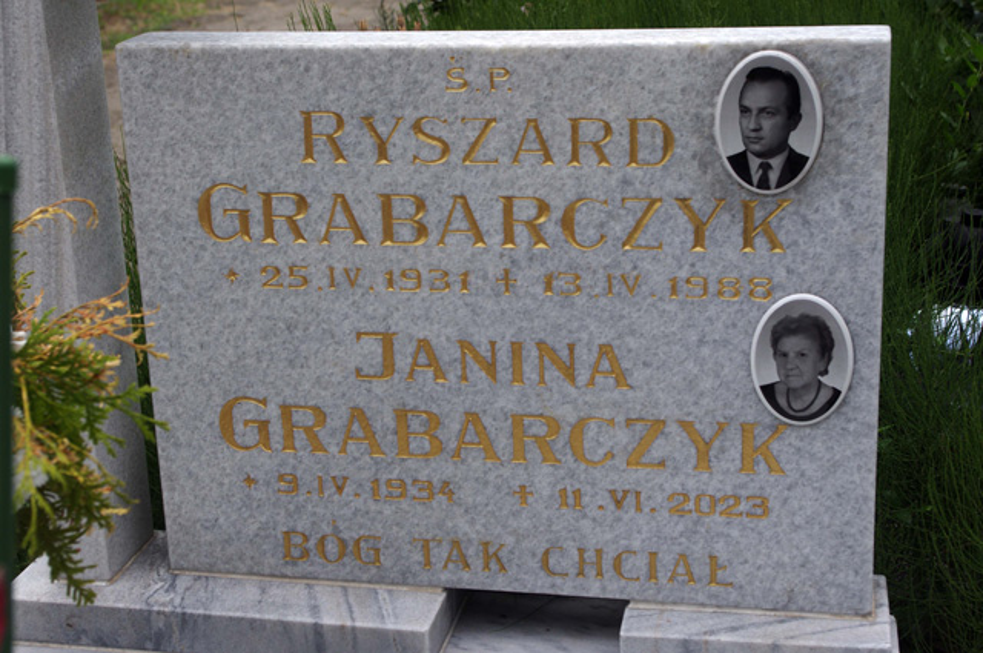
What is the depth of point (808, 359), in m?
1.736
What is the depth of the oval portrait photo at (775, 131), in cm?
167.8
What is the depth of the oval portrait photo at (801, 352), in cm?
174.1
